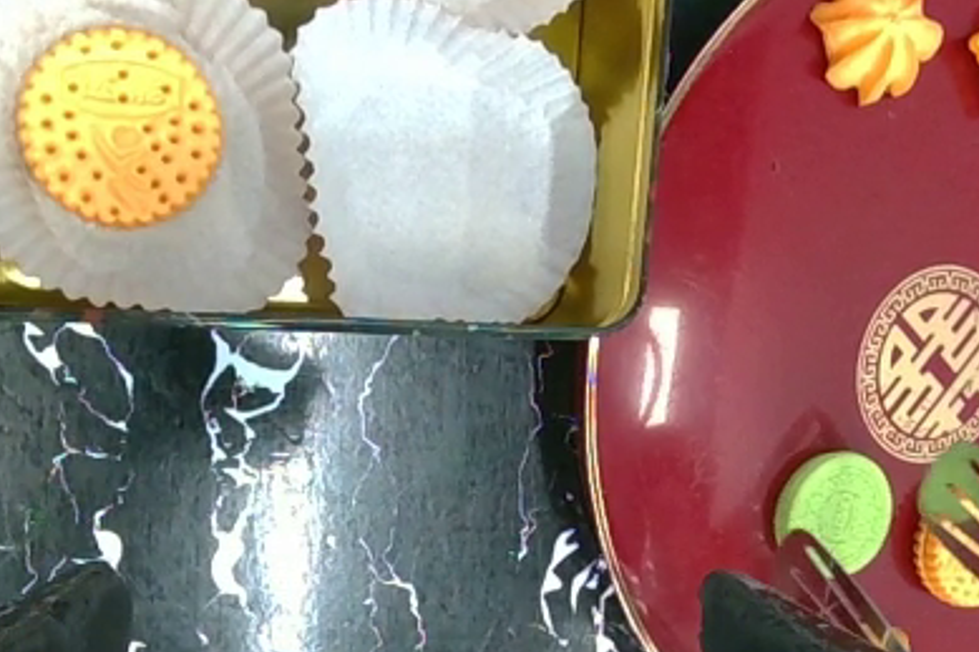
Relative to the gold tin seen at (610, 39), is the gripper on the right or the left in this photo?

left

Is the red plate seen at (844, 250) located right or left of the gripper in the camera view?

right

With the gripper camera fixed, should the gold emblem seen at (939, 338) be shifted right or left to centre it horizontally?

left

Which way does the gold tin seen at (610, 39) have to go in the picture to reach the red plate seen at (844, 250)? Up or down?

down

